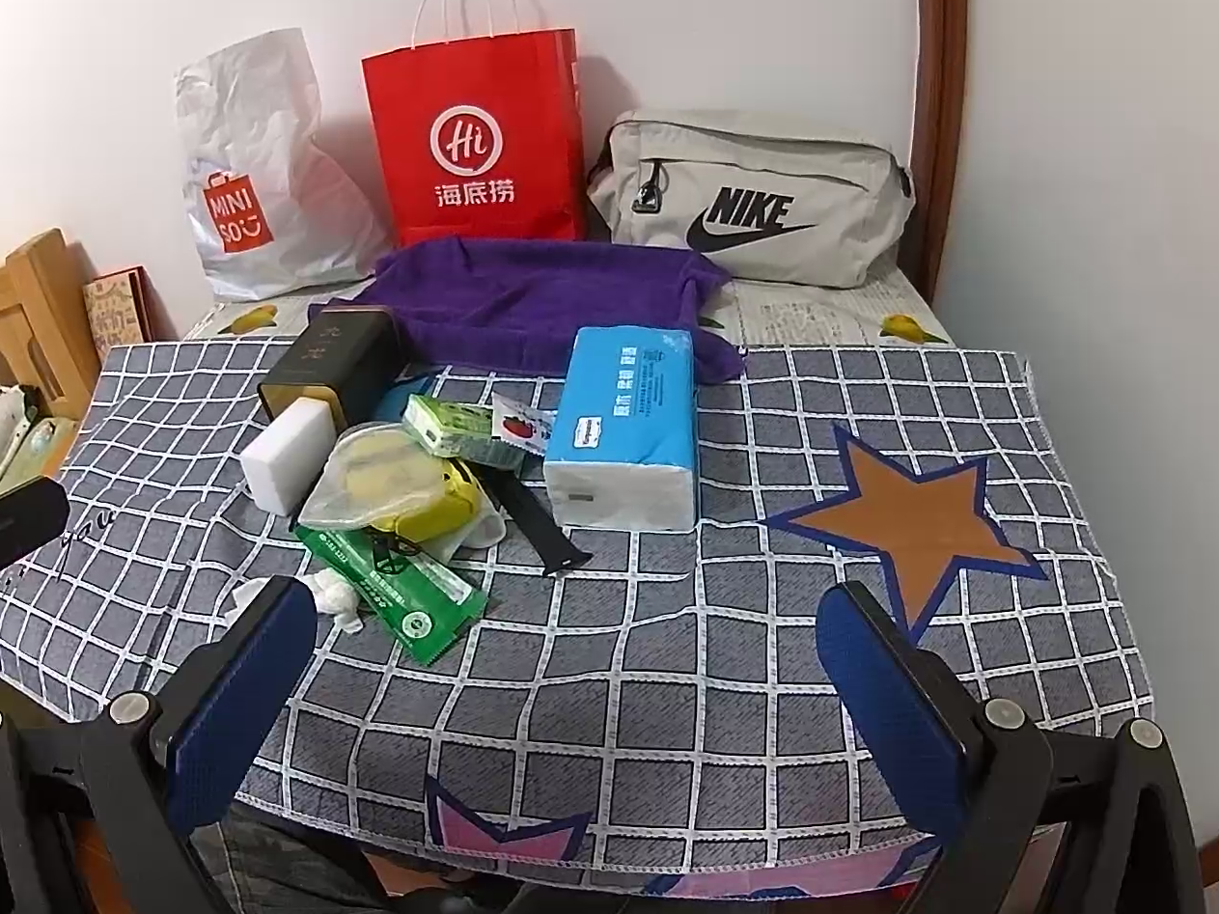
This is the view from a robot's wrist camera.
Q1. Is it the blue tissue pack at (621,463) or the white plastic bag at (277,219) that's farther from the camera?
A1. The white plastic bag.

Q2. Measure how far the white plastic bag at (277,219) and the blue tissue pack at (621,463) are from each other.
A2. 514 mm.

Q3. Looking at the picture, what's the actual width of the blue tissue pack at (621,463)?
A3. 86 mm.

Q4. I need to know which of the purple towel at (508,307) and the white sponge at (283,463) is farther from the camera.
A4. The purple towel.

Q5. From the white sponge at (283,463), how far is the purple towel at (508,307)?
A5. 297 mm.

